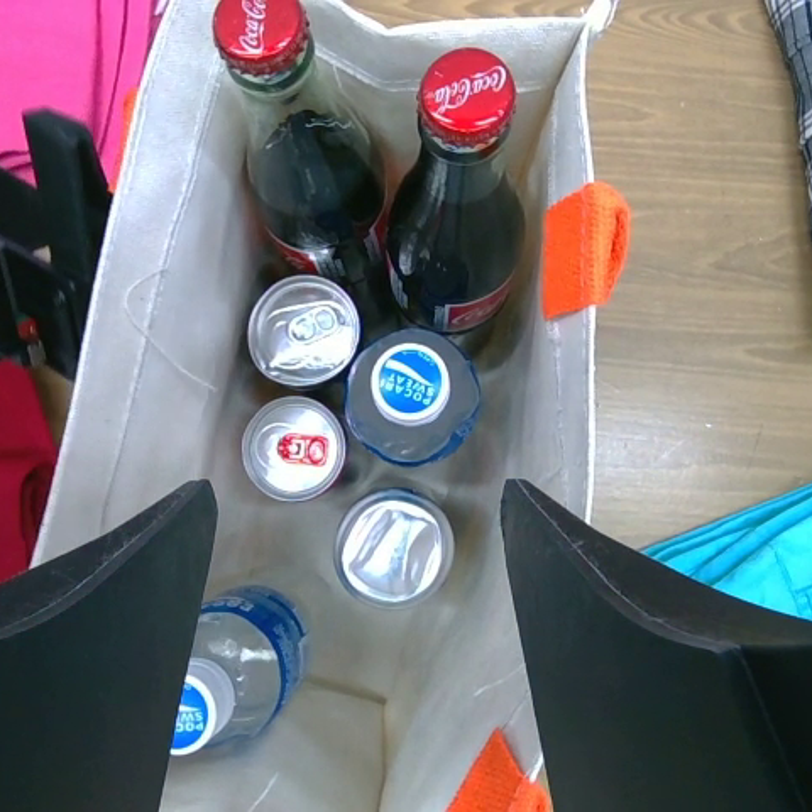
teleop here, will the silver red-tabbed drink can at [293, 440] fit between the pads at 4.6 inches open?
yep
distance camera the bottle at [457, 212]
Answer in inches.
approximately 9.1 inches
